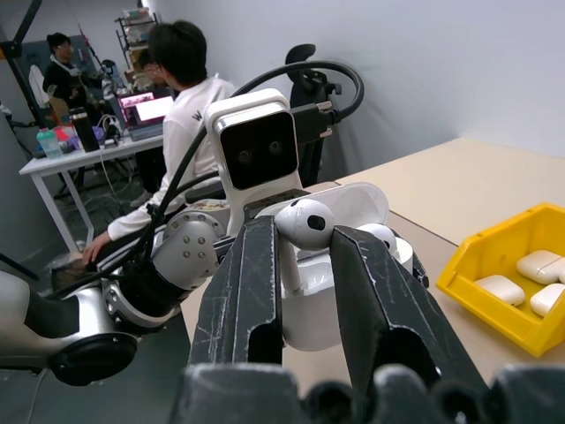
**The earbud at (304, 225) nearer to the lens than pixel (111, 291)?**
yes

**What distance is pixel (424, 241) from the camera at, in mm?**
around 518 millimetres

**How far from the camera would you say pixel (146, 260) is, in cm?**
around 28.3 centimetres

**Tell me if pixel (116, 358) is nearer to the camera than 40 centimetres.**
yes

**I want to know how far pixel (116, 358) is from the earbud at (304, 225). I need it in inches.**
around 10.6 inches

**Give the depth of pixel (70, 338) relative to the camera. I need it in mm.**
around 272 millimetres

